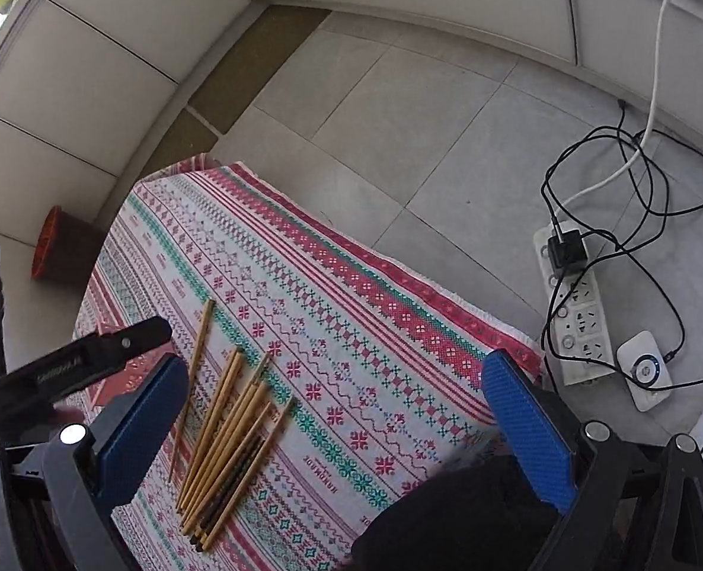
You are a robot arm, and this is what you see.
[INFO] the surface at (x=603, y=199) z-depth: 42 cm.
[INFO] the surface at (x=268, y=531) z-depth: 28 cm.
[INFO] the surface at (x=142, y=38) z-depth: 83 cm.
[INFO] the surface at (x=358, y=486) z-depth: 26 cm.
